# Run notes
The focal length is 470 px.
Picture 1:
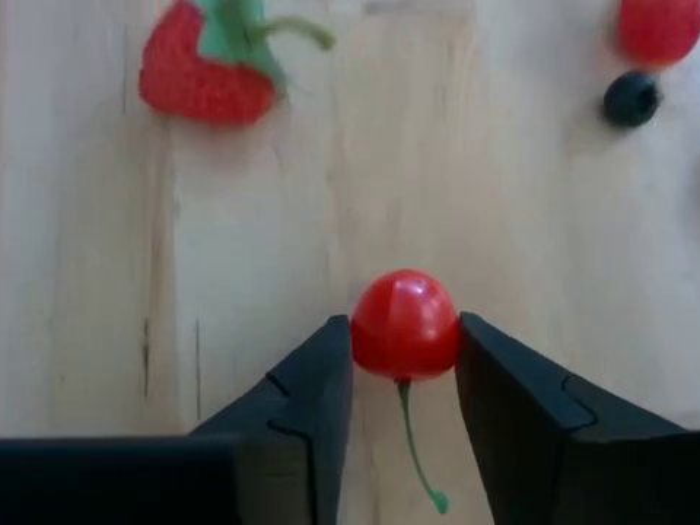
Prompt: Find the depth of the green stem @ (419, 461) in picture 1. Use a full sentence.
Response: Measured from the camera, the green stem @ (419, 461) in picture 1 is 0.115m away.

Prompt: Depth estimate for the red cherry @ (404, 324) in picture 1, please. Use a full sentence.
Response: Measured from the camera, the red cherry @ (404, 324) in picture 1 is 0.095m away.

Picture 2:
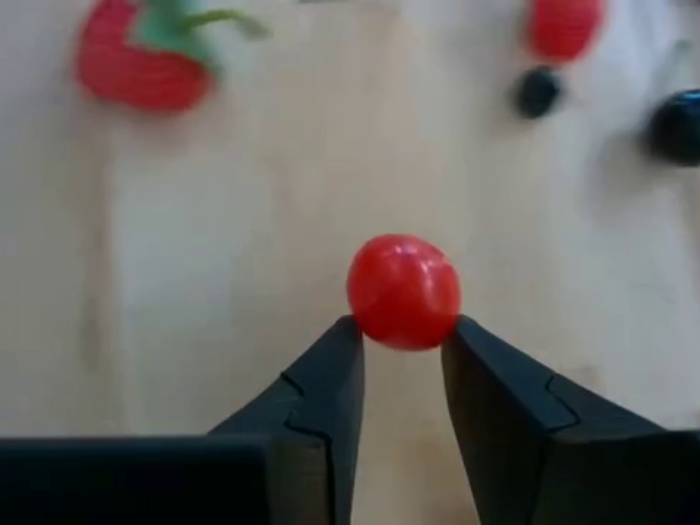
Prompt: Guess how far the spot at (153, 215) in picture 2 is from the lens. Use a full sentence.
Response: The distance from the camera to the spot at (153, 215) in picture 2 is 0.130m.

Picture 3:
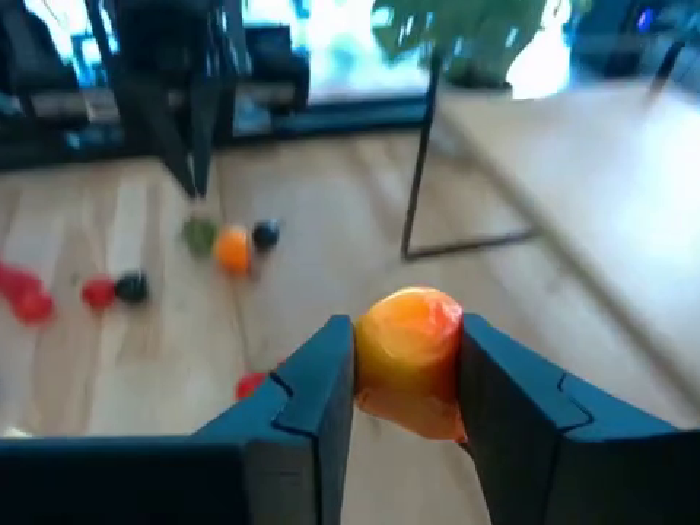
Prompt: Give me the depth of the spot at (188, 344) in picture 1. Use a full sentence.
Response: In camera coordinates, the spot at (188, 344) in picture 1 has a depth of 0.118m.

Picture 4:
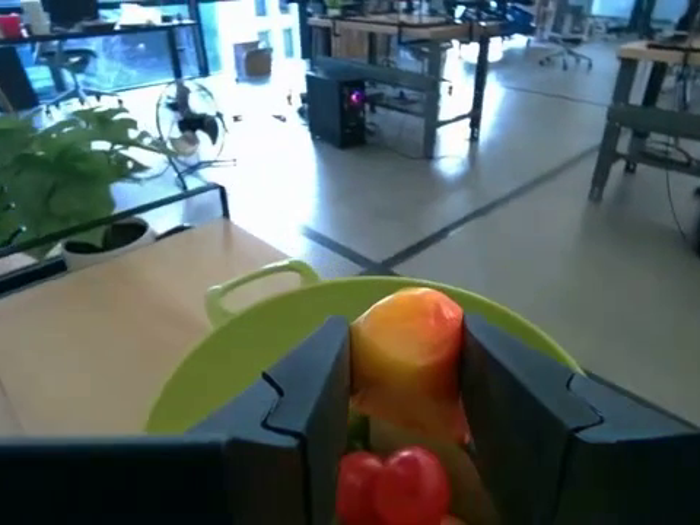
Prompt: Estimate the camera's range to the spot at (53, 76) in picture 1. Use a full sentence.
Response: The camera is separated from the spot at (53, 76) in picture 1 by 0.130m.

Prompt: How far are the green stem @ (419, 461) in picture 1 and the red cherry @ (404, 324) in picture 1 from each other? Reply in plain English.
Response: Straight-line distance, the green stem @ (419, 461) in picture 1 to the red cherry @ (404, 324) in picture 1: 0.041m.

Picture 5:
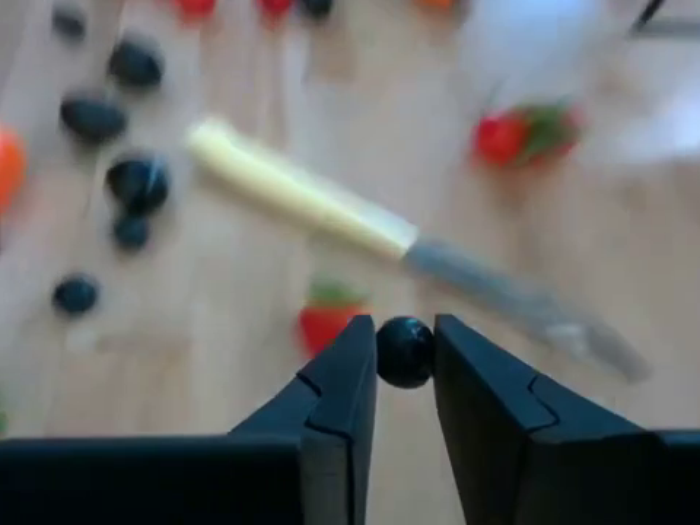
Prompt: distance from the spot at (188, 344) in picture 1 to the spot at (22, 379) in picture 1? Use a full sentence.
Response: The actual distance between the spot at (188, 344) in picture 1 and the spot at (22, 379) in picture 1 is close to 0.039m.

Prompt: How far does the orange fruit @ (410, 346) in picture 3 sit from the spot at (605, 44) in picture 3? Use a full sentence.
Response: The real-world distance between the spot at (605, 44) in picture 3 and the orange fruit @ (410, 346) in picture 3 is approximately 3.535m.

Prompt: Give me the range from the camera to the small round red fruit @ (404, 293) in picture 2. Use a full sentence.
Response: The distance between the lens and the small round red fruit @ (404, 293) in picture 2 is 0.092m.

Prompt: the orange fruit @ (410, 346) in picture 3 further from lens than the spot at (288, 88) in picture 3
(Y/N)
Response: N

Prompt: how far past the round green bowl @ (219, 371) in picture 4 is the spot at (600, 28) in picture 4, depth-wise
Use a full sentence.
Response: The extra depth of the spot at (600, 28) in picture 4 over the round green bowl @ (219, 371) in picture 4 is 4.519m.

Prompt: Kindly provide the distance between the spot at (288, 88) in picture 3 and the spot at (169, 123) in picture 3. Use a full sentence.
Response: Going straight from the spot at (288, 88) in picture 3 to the spot at (169, 123) in picture 3 covers 0.093m.

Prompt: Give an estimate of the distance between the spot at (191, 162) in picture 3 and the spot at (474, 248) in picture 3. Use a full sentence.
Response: The 3D distance between the spot at (191, 162) in picture 3 and the spot at (474, 248) in picture 3 comes to 0.255m.

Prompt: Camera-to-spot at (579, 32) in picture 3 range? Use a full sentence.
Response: The estimated depth of the spot at (579, 32) in picture 3 from the camera is 3.085m.

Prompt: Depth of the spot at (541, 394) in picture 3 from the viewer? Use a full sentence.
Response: From where the picture was taken, the spot at (541, 394) in picture 3 is about 0.068m away.

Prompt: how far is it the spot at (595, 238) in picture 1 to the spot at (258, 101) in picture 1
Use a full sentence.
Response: The estimated distance from the spot at (258, 101) in picture 1 to the spot at (595, 238) in picture 1 is 0.096m.

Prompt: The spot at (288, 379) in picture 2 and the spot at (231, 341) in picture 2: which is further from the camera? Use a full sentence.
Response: Ranking the spot at (288, 379) in picture 2 and the spot at (231, 341) in picture 2 by depth, the farther comes out as the spot at (231, 341) in picture 2.

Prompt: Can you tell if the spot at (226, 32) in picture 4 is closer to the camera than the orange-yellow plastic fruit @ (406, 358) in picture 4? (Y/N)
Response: N

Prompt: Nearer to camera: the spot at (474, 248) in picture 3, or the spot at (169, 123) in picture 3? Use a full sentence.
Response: Between the spot at (474, 248) in picture 3 and the spot at (169, 123) in picture 3, the lens is nearest to the spot at (169, 123) in picture 3.

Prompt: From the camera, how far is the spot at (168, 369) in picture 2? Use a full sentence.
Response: The spot at (168, 369) in picture 2 has a depth from the camera of 0.124m.

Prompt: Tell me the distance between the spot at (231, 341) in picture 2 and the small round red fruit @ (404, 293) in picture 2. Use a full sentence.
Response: The segment joining the spot at (231, 341) in picture 2 and the small round red fruit @ (404, 293) in picture 2 has a length of 0.057m.

